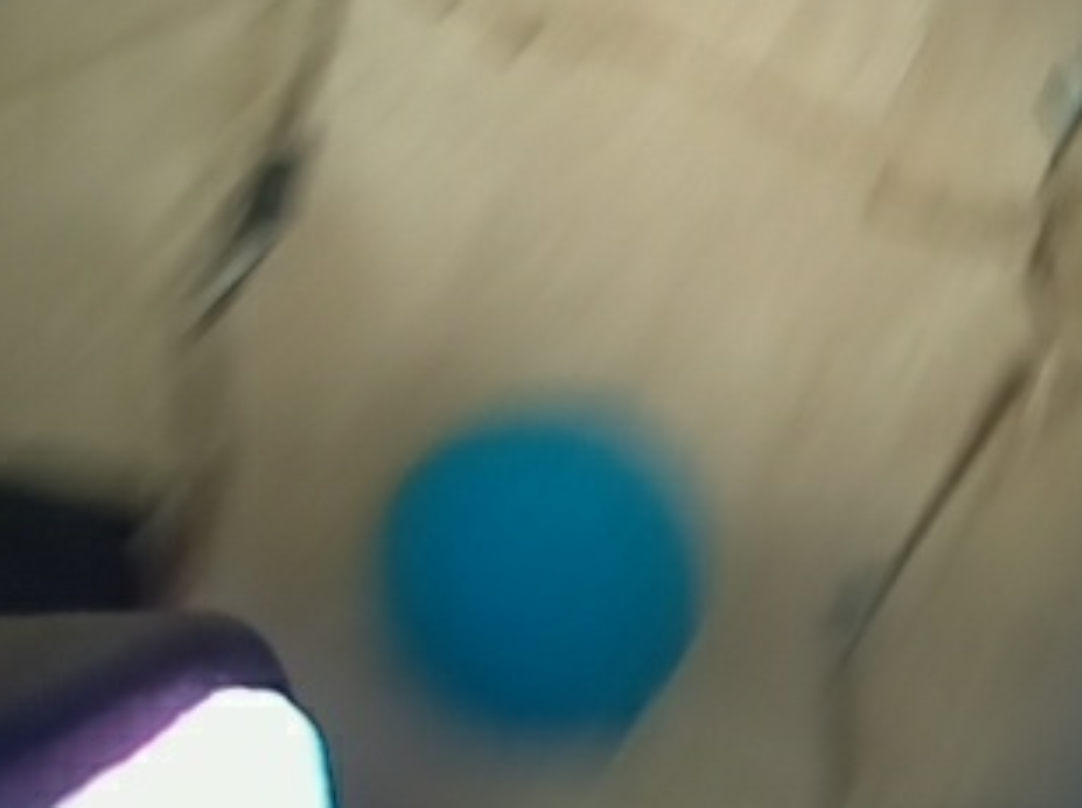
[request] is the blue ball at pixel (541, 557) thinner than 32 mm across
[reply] No
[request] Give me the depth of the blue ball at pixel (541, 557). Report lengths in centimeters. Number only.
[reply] 16.4
